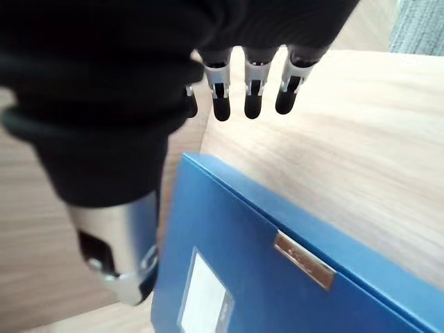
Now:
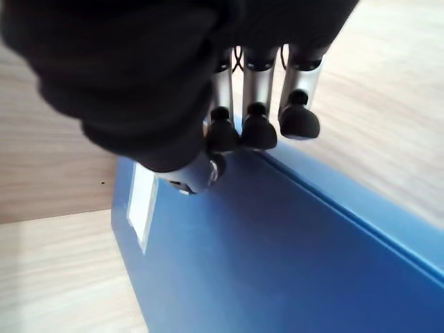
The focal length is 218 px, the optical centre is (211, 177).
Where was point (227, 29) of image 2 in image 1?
on the gripper
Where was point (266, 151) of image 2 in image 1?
moved
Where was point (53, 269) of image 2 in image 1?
out of view
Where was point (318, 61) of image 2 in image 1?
on the gripper
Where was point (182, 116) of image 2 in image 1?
on the gripper
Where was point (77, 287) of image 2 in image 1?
out of view
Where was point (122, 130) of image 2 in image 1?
on the gripper
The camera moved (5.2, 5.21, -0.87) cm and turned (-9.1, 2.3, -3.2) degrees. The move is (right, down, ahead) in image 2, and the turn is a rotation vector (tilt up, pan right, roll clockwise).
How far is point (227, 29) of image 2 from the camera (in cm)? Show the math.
Match in image 1: it moves with the camera, so can't triangulate
Estimated depth ≈ 6.5 cm
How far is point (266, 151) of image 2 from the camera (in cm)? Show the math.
Match in image 1: it moved, so can't triangulate
Estimated depth ≈ 11.5 cm
